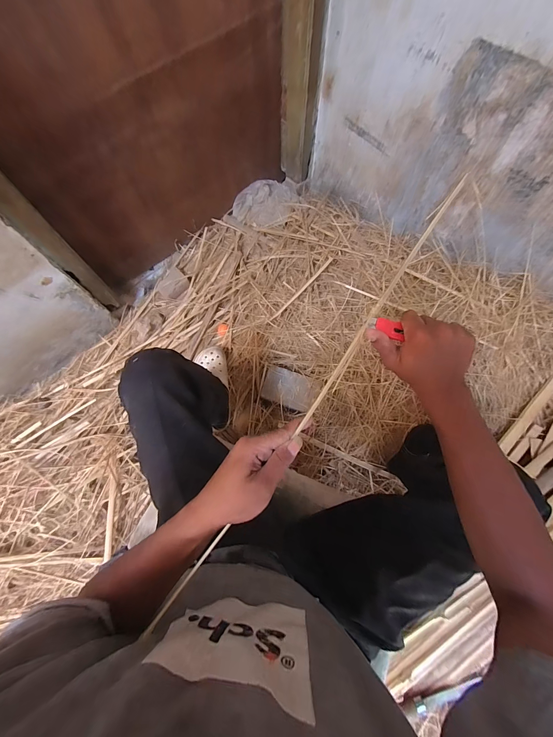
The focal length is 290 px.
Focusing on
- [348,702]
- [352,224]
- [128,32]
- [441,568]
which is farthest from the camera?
[352,224]

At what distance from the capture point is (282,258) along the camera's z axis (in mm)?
1012

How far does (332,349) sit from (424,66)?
68.9 centimetres

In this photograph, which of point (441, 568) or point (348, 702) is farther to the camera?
point (441, 568)

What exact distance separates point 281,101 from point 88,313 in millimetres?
920

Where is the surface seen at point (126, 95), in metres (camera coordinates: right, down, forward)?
(-0.345, -0.628, 0.671)

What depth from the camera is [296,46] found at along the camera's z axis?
78.0 centimetres

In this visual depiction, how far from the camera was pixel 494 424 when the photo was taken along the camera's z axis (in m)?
0.76

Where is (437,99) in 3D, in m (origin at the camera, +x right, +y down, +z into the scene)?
(0.375, -0.626, 0.679)

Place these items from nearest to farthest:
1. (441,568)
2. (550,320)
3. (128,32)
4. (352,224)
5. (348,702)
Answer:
(348,702) < (441,568) < (128,32) < (550,320) < (352,224)

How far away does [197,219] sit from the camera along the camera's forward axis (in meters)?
1.06

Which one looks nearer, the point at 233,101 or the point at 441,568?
the point at 441,568

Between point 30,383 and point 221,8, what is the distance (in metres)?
1.12

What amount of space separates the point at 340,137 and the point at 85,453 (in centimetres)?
125.7

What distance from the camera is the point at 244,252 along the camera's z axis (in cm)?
109.1

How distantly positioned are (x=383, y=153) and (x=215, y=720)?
1.15m

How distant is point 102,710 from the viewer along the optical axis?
19.8 centimetres

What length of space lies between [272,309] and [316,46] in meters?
0.71

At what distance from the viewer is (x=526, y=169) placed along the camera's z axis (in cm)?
63.3

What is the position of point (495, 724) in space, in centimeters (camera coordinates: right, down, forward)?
(15.3, 24.9, 20.4)

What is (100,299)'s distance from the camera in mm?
906

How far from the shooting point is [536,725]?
198 millimetres

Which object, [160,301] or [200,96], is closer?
[200,96]
